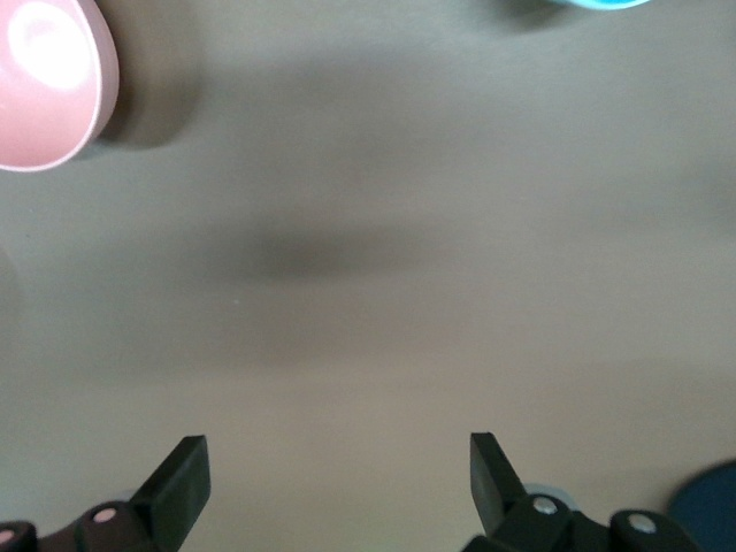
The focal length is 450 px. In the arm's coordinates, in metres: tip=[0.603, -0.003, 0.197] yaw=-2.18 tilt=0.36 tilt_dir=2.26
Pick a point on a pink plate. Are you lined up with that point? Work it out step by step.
Pink plate: pixel (60, 74)
Spot straight below the gripper: (380, 238)
Offset right in the picture ≈ -0.217 m
Offset up in the picture ≈ 0.118 m
Picture right, in the arm's axes = (cos(yaw), sin(yaw)) = (cos(-2.18), sin(-2.18)) = (-0.572, -0.820)
Picture up, in the arm's axes = (-sin(yaw), cos(yaw)) = (0.820, -0.572)
Move = offset right × picture right + offset up × picture up = -0.217 × (-0.572, -0.820) + 0.118 × (0.820, -0.572) = (0.221, 0.110) m
Goal = tip + move = (0.603, -0.003) + (0.221, 0.110) = (0.824, 0.107) m
Length of the move = √(0.221² + 0.110²) = 0.247 m
Lined up (within 0.02 m)? 0.247 ≥ 0.02, so no
